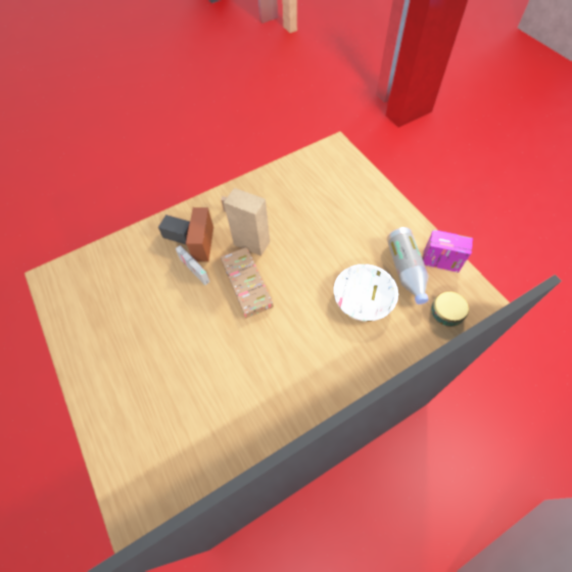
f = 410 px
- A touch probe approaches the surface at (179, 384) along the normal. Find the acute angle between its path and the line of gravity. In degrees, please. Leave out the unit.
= 0
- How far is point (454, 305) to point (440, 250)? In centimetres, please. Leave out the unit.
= 14.3
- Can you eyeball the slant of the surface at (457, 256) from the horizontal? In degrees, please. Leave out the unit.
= 89
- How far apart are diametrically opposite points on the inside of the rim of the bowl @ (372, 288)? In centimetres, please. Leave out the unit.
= 14.8
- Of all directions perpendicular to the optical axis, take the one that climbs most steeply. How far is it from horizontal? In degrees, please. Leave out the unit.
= 30
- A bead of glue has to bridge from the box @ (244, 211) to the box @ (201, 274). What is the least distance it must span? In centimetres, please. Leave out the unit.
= 12.3
